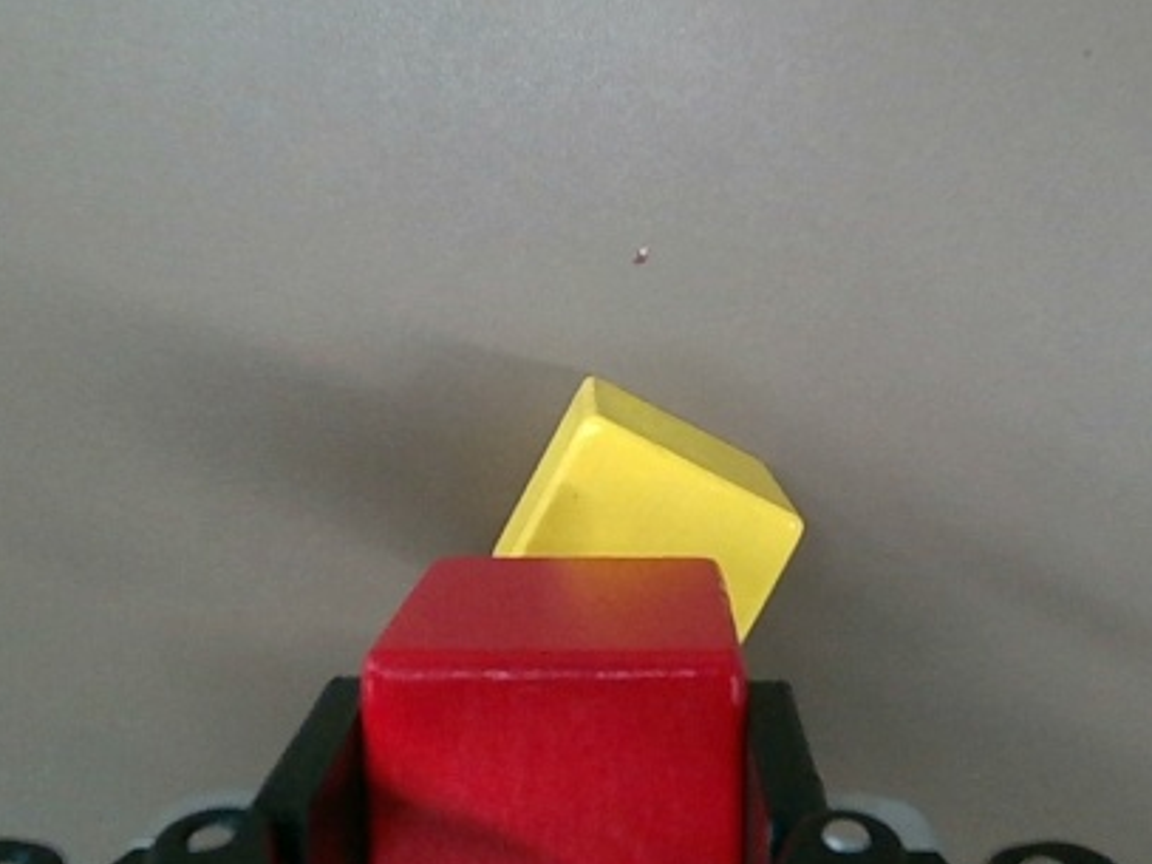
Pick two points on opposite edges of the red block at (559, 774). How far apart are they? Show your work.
Actual span: about 4.7 cm
Edge pixels: (369, 774), (742, 774)
Span in the image = 742 - 369 = 373 px
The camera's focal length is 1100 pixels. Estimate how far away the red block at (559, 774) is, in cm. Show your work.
Distance = focal length * actual span / span in the image = 1100 * 4.7 / 373 = 13.9 cm
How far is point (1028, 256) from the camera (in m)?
0.262
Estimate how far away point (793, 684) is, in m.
0.273
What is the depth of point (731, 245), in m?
0.259
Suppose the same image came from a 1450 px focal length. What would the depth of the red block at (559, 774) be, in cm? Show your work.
Distance = focal length * actual span / span in the image = 1450 * 4.7 / 373 = 18.3 cm
